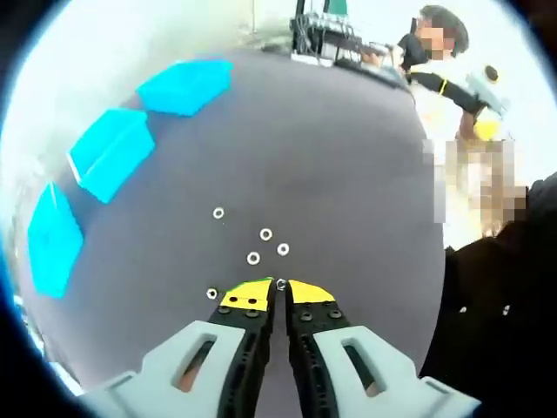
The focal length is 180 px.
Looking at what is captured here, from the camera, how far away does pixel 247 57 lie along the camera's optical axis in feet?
1.36

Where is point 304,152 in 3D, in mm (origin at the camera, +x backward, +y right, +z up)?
(-209, 24, 57)

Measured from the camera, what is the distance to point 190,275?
12.9cm

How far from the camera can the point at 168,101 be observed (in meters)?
0.22

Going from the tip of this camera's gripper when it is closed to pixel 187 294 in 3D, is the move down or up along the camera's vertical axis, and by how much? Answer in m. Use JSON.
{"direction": "down", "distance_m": 0.025}

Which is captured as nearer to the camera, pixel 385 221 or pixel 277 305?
pixel 277 305

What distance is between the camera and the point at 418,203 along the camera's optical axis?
0.19m

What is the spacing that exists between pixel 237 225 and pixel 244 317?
0.10 meters

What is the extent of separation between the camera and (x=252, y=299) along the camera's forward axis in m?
0.08

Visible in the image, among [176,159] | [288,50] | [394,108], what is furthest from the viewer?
[288,50]

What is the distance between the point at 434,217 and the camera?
18.0 centimetres

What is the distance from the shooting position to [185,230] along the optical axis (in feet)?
0.49

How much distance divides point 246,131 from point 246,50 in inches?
19.47

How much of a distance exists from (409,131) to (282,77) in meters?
0.28

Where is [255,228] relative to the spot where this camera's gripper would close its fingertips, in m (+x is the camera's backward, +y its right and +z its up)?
(-0.033, -0.022, 0.027)

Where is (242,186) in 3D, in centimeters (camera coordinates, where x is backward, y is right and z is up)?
(-17.9, -4.0, 1.5)

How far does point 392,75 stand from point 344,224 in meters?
0.57

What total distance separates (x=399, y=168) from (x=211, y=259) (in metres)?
0.25

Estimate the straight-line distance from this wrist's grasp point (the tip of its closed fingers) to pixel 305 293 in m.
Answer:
0.04

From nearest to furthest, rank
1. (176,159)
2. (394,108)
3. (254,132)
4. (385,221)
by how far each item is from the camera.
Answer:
(385,221)
(176,159)
(254,132)
(394,108)

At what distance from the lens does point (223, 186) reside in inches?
6.96

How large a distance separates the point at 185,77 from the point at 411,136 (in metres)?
0.47

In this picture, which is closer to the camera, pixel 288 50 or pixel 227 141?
pixel 227 141

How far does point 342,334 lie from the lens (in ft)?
0.18

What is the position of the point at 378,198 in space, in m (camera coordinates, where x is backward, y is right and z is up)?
(-0.185, 0.104, 0.003)

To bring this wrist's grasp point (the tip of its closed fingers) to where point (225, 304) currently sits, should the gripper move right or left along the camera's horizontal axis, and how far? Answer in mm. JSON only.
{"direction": "left", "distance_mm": 24}

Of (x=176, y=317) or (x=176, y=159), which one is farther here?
(x=176, y=159)
